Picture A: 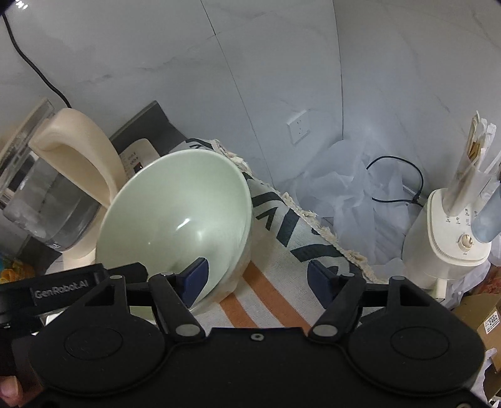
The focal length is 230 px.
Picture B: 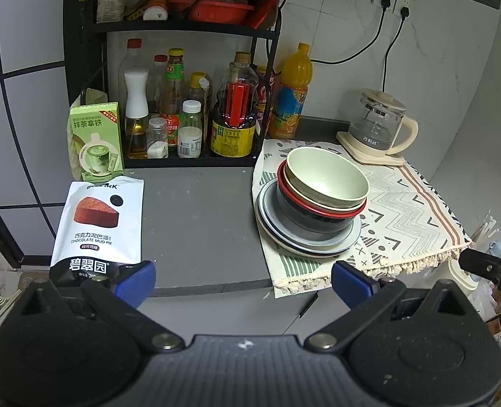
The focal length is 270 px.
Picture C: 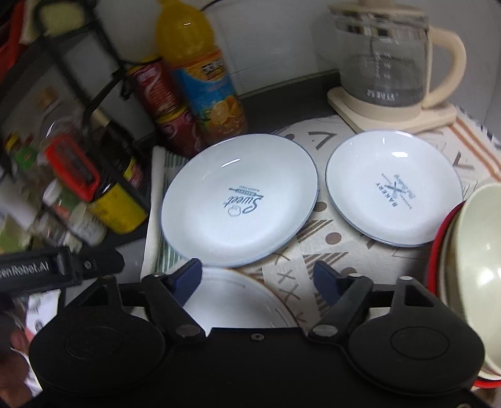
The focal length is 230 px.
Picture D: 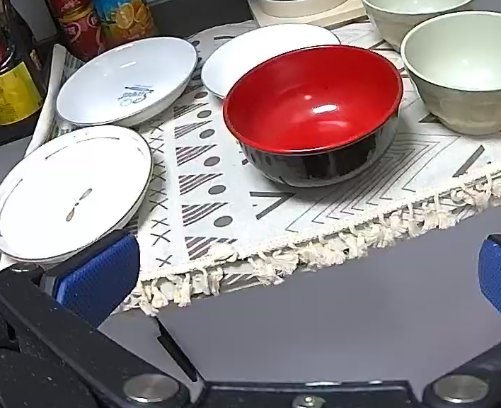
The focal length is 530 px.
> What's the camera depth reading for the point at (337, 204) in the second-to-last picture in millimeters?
228 mm
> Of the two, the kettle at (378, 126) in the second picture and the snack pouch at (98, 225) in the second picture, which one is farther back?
the kettle
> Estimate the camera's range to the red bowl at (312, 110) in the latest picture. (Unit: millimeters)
522 mm
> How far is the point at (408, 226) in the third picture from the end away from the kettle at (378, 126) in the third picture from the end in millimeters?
295 mm
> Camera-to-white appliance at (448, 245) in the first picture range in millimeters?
366 mm
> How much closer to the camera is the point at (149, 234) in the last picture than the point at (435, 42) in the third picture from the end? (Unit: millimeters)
182 mm
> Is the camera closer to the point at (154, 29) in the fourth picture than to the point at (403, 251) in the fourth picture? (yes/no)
no
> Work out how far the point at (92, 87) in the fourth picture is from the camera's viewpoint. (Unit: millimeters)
697 mm
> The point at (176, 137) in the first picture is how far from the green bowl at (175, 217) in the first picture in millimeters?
187 mm
